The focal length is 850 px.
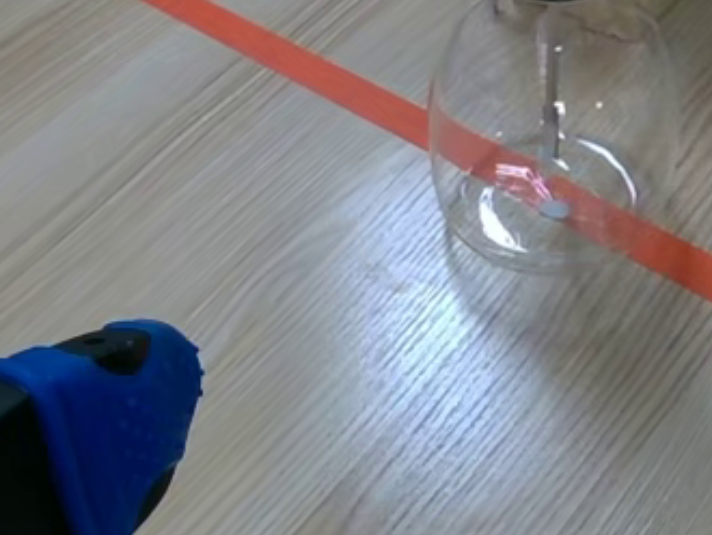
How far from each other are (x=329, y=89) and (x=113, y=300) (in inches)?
5.57

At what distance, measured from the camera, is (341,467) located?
0.993 feet

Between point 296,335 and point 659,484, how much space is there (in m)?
0.15

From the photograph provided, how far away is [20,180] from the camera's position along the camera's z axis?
41.8 cm

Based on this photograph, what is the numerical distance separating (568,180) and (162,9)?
0.27 m

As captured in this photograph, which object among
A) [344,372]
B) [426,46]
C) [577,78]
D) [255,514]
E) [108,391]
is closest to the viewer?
[108,391]

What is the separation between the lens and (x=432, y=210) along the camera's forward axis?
1.196 feet

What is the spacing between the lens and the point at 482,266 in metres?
0.34

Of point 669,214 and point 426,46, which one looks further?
point 426,46

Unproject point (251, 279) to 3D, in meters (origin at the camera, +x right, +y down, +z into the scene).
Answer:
(-0.042, 0.005, 0.359)

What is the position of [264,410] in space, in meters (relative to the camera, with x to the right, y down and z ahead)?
(-0.034, 0.054, 0.322)

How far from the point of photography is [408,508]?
288mm

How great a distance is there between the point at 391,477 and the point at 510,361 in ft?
0.20

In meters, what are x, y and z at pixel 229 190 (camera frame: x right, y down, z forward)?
(-0.055, -0.033, 0.391)

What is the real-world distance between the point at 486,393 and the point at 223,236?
137 mm

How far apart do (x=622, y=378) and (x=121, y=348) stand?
23.9 centimetres

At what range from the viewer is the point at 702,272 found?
32.0 centimetres

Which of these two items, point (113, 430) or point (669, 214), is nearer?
point (113, 430)

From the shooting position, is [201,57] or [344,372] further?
[201,57]

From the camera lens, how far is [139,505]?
0.10m

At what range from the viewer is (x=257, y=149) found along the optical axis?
0.40 m

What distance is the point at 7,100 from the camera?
45.4 cm

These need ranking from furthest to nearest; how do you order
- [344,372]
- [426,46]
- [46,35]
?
[46,35], [426,46], [344,372]
